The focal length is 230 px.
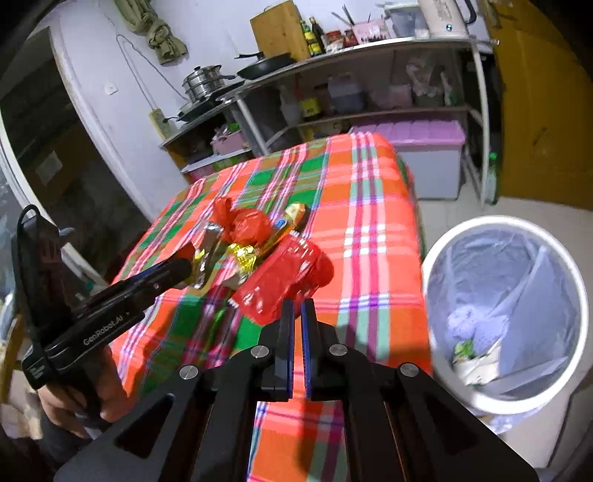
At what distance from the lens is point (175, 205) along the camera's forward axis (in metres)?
0.570

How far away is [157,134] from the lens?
1161mm

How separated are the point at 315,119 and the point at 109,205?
2.592 meters

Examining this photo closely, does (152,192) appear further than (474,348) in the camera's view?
Yes

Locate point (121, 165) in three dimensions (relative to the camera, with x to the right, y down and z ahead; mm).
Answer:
(-1083, -523, 1044)

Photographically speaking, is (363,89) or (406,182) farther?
(363,89)

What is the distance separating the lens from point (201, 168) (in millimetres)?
1353

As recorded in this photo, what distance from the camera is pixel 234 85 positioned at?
103.3 centimetres

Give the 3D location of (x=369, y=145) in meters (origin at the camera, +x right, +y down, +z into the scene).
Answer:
(0.134, -0.186, 0.365)

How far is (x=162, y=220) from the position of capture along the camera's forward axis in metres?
0.533

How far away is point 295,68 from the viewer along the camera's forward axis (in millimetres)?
684

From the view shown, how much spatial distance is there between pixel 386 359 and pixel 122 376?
31.7cm

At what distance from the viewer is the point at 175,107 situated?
4.064ft

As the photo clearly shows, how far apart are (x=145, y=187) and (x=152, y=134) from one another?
1.190 feet

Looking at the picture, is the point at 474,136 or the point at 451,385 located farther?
the point at 474,136

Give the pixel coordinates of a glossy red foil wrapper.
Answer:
[285,282]

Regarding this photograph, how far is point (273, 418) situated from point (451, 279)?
28.8 centimetres

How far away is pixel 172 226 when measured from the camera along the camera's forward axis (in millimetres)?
469
